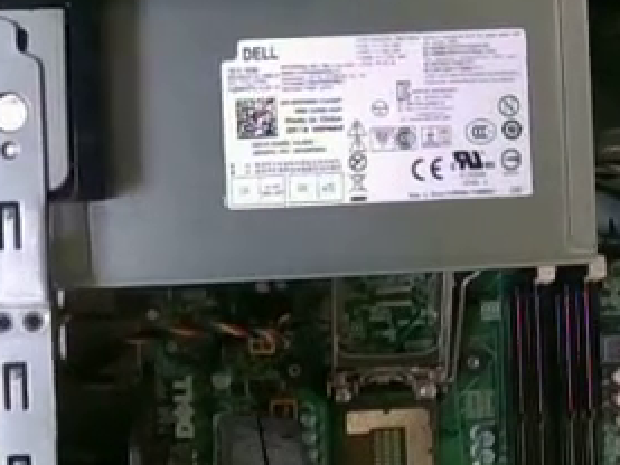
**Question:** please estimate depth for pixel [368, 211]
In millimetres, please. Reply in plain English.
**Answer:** Its depth is about 227 mm.

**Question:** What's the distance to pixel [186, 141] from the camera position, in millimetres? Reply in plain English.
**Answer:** It's roughly 219 mm from the lens.

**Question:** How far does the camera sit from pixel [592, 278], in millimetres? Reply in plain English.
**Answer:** About 373 mm from the camera.

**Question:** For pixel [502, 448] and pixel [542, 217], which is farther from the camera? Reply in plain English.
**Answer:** Pixel [502, 448], I'd say.

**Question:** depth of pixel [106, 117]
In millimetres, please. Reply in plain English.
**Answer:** Pixel [106, 117] sits about 215 mm away.

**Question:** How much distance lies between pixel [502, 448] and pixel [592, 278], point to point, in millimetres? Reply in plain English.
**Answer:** Close to 81 mm.

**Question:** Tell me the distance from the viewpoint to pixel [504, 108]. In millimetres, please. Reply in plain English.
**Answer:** 230 mm or so.

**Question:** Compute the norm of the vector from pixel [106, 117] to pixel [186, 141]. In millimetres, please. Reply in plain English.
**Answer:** The distance is about 21 mm.

